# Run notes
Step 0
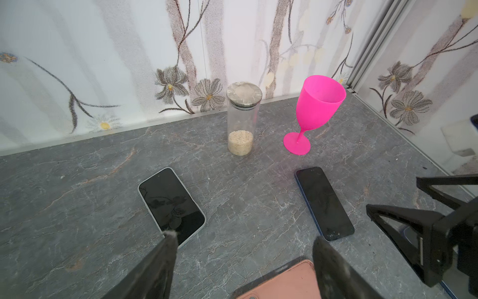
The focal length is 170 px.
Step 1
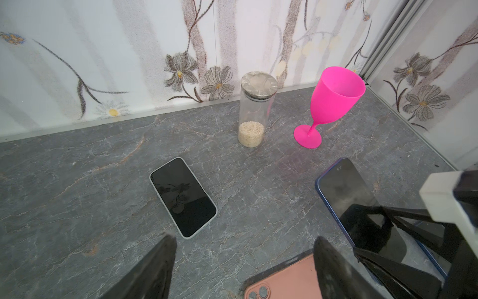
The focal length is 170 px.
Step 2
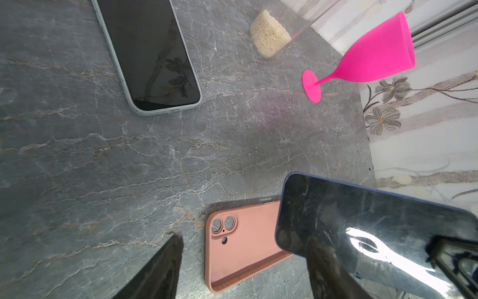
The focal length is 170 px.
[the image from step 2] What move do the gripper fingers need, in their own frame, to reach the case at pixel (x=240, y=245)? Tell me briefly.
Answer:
The fingertips need to go 0 centimeters to the left, 11 centimeters down and 7 centimeters forward.
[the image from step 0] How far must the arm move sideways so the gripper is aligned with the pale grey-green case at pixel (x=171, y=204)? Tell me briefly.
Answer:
14 centimeters to the left to line up with the pale grey-green case at pixel (x=171, y=204).
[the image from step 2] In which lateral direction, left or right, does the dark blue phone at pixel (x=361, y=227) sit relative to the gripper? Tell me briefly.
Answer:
It's right for the dark blue phone at pixel (x=361, y=227).
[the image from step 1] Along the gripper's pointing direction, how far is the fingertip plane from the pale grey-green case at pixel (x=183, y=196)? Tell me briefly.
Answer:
About 19 centimeters.
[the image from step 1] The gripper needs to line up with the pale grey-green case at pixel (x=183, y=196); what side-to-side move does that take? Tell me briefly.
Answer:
My estimate is 12 centimeters to the left.
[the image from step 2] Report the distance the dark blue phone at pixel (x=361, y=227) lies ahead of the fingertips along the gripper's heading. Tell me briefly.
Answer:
4 centimeters from the fingertips.
